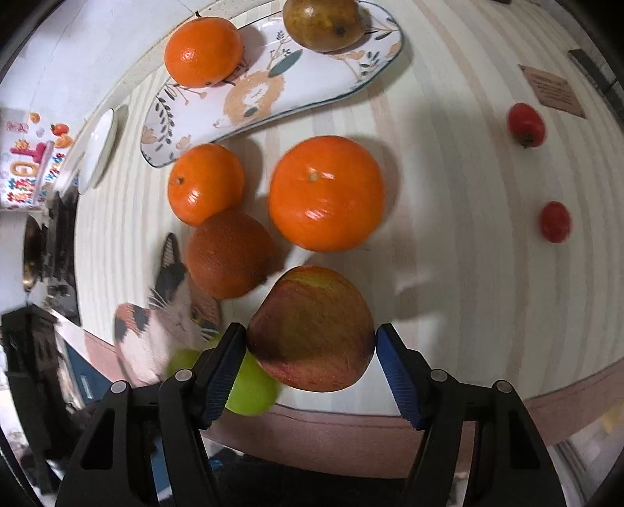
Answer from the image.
(1) Is the long patterned plate at column 272, row 90 nearer the camera than the smaller mandarin at column 206, row 183 is?
Solution: no
(2) Please estimate how far the smaller mandarin at column 206, row 183 lies from the surface at column 274, row 78. Answer in cm.
Solution: about 11.6 cm
(3) What's the extra depth of the surface at column 267, row 390 beyond the red-and-yellow apple at column 312, row 328? Answer in cm.
Solution: about 4.0 cm
(4) What's the straight distance from the long patterned plate at column 272, row 90 over to the red-and-yellow apple at column 312, row 328? Answer in cm.
Solution: about 18.6 cm
